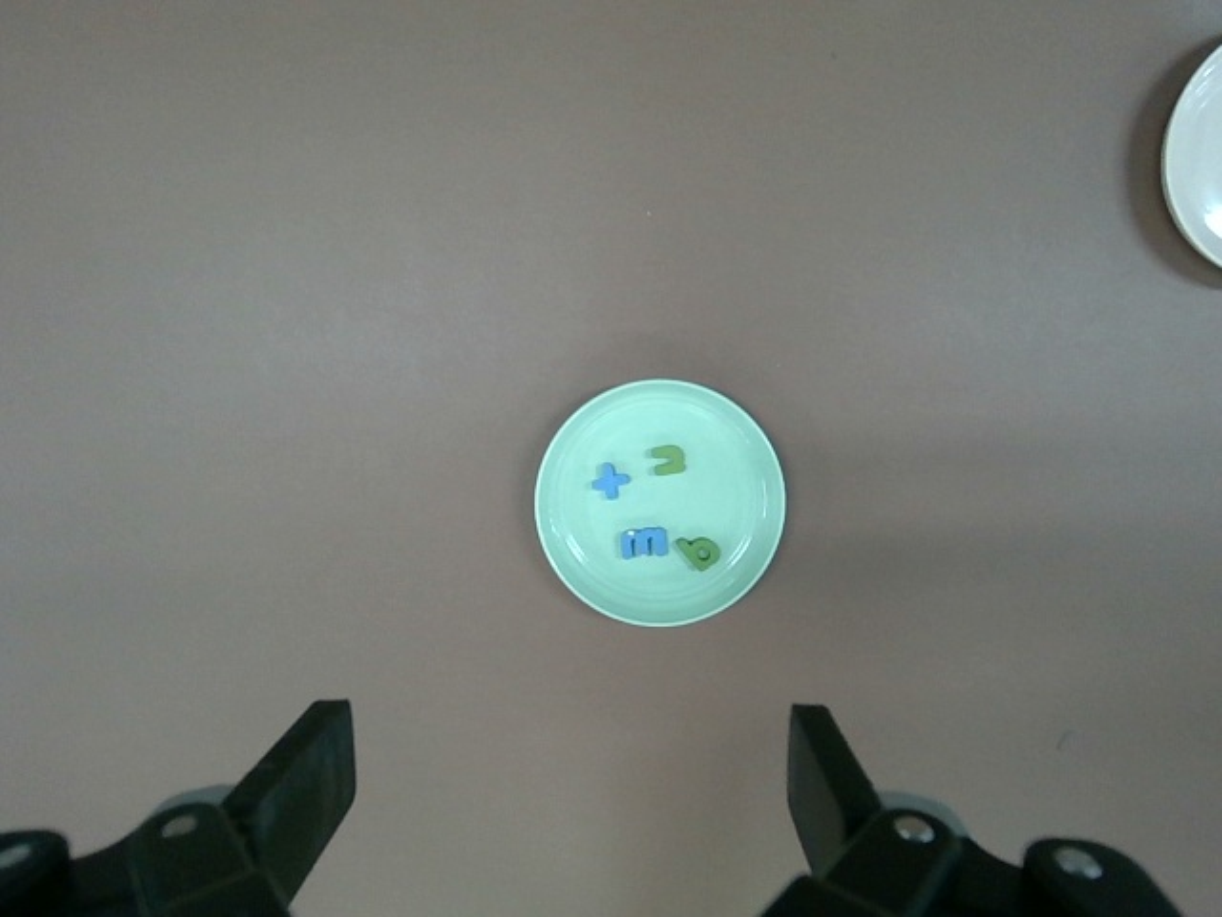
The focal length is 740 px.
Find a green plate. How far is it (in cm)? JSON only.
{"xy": [659, 491], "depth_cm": 61.2}
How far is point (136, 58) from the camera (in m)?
0.581
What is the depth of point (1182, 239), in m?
0.588
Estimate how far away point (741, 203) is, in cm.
58.9
